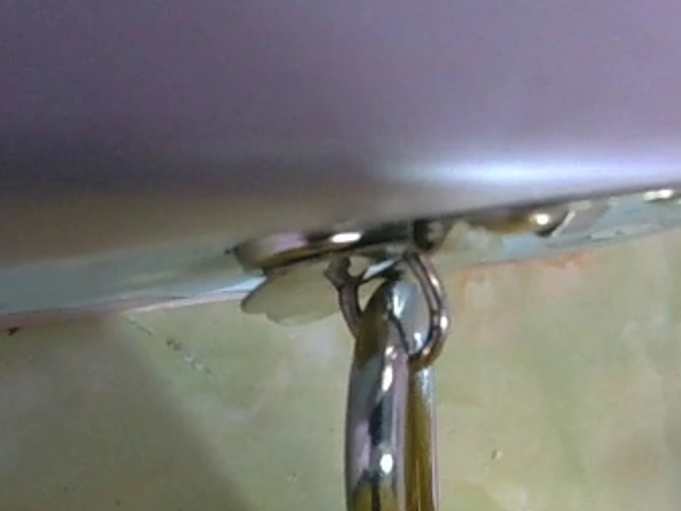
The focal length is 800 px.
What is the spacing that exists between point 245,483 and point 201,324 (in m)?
0.020

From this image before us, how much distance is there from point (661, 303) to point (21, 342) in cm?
11.6

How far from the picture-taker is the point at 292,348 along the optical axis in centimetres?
10.4

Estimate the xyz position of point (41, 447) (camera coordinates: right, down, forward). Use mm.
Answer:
(-32, 20, 86)

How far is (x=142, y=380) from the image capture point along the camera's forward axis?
0.093 m

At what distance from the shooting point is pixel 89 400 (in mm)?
90

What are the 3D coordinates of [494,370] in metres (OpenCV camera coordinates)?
(0.024, 0.018, 0.124)

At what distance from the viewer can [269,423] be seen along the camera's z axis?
3.98 inches

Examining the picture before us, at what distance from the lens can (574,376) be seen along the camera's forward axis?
13.4cm

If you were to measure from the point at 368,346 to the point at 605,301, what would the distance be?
0.087 meters

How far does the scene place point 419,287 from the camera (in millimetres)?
69

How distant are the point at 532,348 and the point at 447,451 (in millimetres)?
25

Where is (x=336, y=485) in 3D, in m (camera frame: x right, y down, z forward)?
(0.000, 0.031, 0.105)

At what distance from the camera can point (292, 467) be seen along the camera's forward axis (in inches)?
4.00

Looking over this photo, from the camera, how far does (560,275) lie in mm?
136

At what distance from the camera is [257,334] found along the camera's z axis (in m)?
0.102
